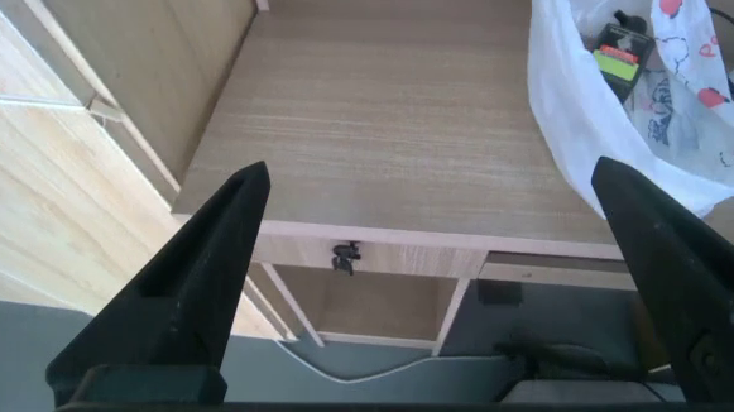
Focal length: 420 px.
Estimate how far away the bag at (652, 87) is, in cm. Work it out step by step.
Physical size ≈ 21.9 cm
Edges: (528, 87), (728, 87)
Apparent size = 728 - 528 = 200 px
Distance from the camera = focal length · physical size / apparent size = 420 · 21.9 / 200 = 46.0 cm
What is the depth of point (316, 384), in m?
0.99
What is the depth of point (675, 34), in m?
0.48
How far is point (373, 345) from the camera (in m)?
1.03
